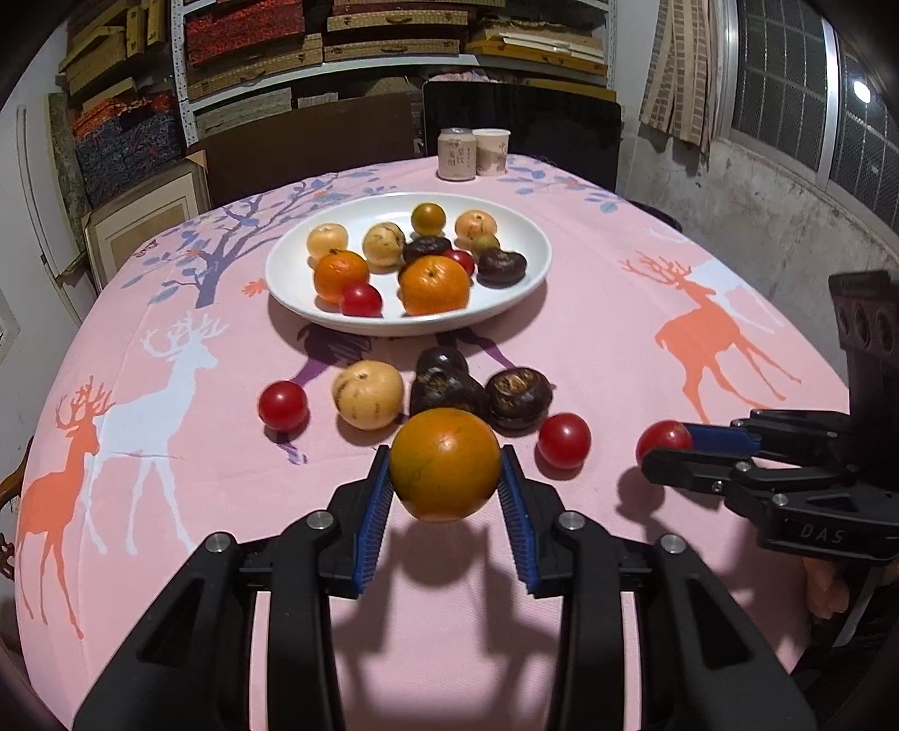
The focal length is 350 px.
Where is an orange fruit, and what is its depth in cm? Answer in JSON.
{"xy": [445, 464], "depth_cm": 9.9}
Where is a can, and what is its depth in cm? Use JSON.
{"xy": [456, 153], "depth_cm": 49.1}
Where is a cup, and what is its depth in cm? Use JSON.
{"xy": [491, 150], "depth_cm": 51.3}
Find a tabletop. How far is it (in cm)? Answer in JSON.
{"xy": [590, 349], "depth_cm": 24.4}
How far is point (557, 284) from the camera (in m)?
0.302
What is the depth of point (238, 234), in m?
0.407
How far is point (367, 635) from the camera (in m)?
0.119
